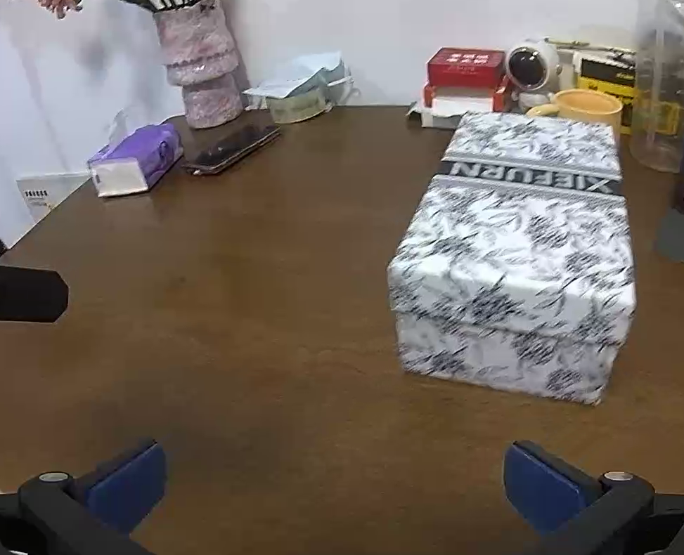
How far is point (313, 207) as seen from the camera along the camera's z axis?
0.612 meters

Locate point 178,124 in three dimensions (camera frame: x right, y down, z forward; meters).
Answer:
(-0.315, -0.300, 0.958)

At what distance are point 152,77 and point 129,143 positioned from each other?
360mm

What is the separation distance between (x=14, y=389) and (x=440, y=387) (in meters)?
0.406

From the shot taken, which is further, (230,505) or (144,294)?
(144,294)

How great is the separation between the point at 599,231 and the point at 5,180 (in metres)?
1.663

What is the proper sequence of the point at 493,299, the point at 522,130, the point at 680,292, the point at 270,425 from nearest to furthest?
1. the point at 493,299
2. the point at 270,425
3. the point at 680,292
4. the point at 522,130

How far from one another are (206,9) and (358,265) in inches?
22.04

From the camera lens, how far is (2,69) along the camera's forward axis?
1119mm

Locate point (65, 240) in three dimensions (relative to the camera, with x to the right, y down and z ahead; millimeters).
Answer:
(-386, -57, 661)

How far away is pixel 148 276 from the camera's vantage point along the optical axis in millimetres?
552

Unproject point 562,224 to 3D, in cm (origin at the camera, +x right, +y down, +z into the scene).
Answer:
(15.3, -3.9, 34.2)

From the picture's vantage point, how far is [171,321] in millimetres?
484

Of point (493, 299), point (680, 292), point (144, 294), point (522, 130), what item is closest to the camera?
point (493, 299)

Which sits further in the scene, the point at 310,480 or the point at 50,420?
the point at 50,420

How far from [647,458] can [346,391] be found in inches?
8.93

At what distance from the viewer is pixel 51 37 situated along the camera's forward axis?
1.011 metres

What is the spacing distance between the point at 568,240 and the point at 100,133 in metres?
1.148

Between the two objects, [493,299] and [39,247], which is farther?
[39,247]

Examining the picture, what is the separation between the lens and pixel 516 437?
331mm

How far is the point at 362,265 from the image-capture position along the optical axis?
1.671ft

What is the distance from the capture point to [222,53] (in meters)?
0.829

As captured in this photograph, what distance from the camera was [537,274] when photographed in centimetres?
30.4
